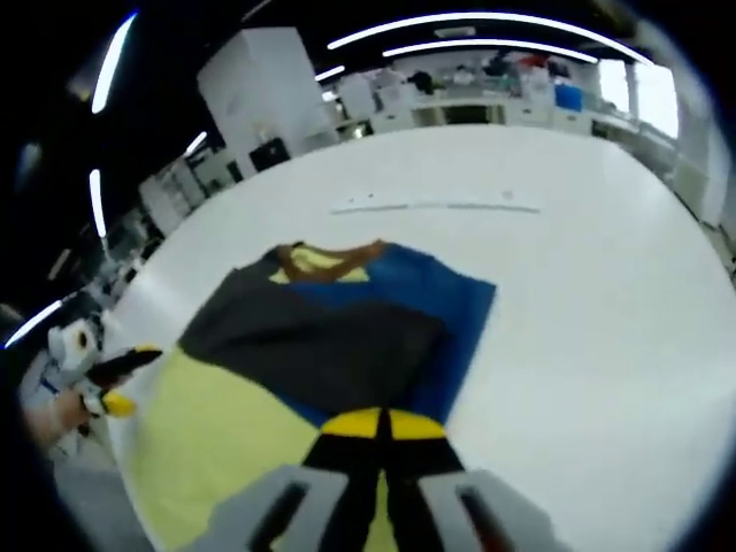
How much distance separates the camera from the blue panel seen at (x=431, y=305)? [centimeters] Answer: 18cm
